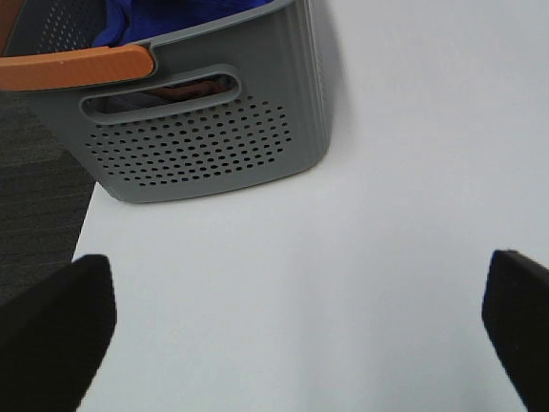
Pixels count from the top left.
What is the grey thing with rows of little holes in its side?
It is a plastic basket with a slot-shaped handle opening.
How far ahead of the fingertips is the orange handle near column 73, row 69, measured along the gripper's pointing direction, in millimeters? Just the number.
214
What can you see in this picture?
A grey perforated basket holding some blue fabric sits on a white surface, with an orange piece on its rim and two dark gripper fingers at the photo's lower edges.
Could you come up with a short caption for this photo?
Laundry-style basket on a white surface
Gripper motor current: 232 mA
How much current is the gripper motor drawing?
The gripper motor is drawing 232 mA.
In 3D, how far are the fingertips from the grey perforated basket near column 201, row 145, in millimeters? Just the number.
293
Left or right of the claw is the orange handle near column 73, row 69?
left
